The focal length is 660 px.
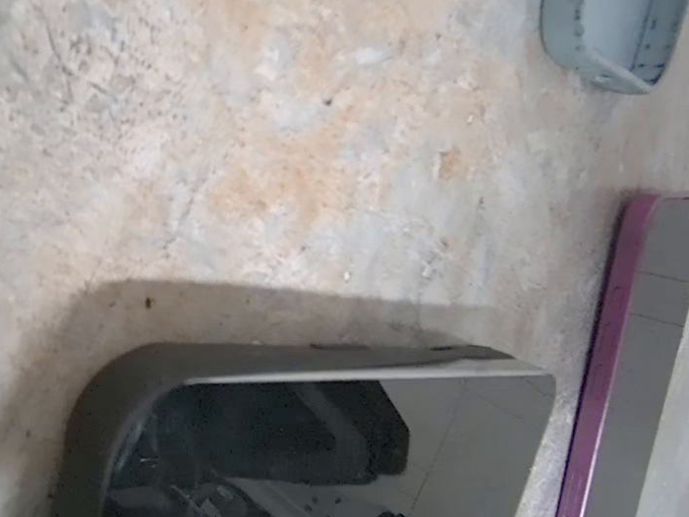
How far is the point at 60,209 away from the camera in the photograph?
0.083 metres

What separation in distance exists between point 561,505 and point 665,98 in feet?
0.474

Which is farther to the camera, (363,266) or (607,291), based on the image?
(607,291)

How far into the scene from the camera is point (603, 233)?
0.896 ft

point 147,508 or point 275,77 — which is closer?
point 147,508

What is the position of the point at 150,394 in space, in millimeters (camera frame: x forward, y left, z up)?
(88, 26, -18)

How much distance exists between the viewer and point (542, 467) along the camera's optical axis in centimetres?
27.4

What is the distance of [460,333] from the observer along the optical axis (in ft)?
0.640

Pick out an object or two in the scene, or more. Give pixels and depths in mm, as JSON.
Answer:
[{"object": "dark case", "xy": [84, 453], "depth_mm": 87}, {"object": "black phone", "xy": [310, 502], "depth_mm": 127}]

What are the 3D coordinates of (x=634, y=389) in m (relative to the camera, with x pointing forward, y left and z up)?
(0.308, -0.100, -0.046)

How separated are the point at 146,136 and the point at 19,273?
1.07 inches

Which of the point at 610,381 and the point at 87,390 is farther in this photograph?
the point at 610,381

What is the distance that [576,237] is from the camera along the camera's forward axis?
0.826 feet

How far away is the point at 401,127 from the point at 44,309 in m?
0.090

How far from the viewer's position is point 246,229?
11.6 cm

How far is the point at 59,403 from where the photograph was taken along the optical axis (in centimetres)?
8.9

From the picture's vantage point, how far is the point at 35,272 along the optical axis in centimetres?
8.1

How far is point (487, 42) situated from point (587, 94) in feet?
0.226
